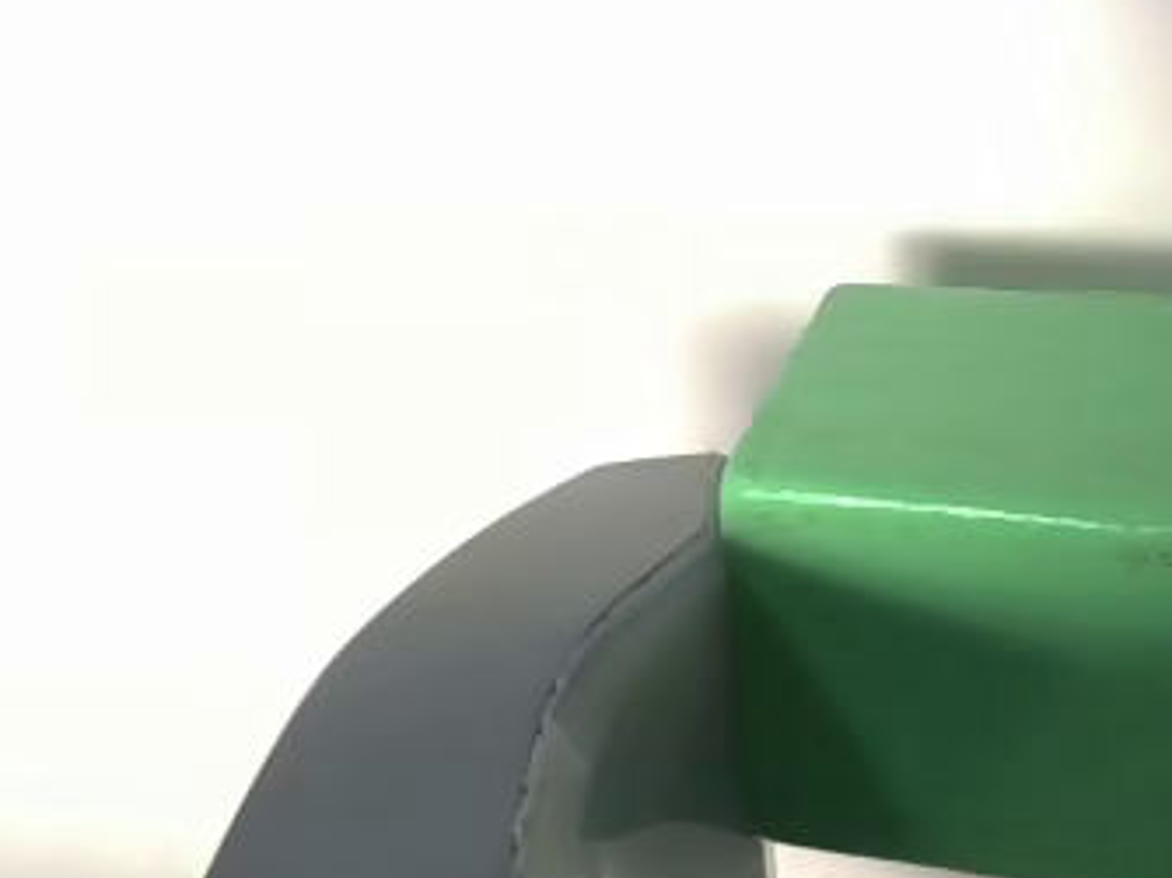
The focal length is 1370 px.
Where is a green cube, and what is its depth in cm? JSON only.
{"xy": [1005, 578], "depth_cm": 9.9}
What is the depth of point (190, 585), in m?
0.221
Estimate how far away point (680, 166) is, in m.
0.160
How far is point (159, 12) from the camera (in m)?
0.166
